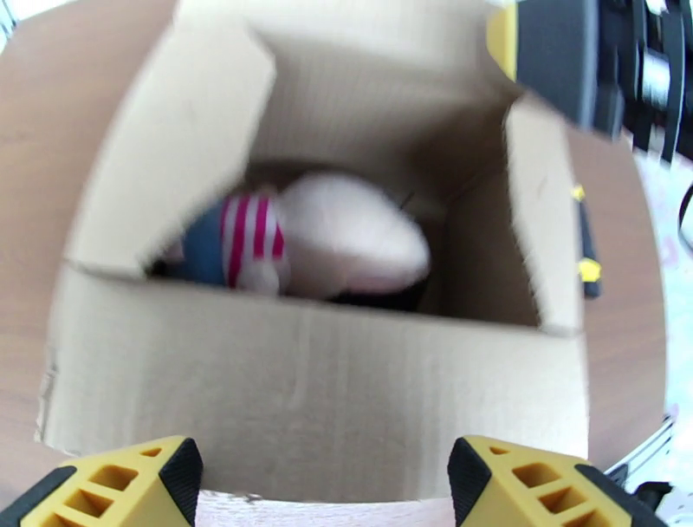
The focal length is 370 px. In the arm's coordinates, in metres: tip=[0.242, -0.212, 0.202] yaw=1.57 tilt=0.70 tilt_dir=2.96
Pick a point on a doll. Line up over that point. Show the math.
Doll: at (346, 233)
Where the gripper would land: (292, 385)
Gap right in the picture ~ 0.019 m
Gap up in the picture ~ 0.088 m
Picture right, in the arm's axes = (cos(yaw), sin(yaw)) = (cos(1.57), sin(1.57)) = (0.001, 1.000)
Picture up, in the arm's axes = (-sin(yaw), cos(yaw)) = (-1.000, 0.001)
Move = gap right * picture right + gap up * picture up = 0.019 * (0.001, 1.000) + 0.088 * (-1.000, 0.001) = (-0.088, 0.019) m
New position = tip + move = (0.242, -0.212) + (-0.088, 0.019) = (0.154, -0.193) m
Length of the move = sqrt((-0.088)**2 + 0.019**2) = 0.090 m
Lined up already (within 0.02 m)? 0.090 >= 0.02, so no
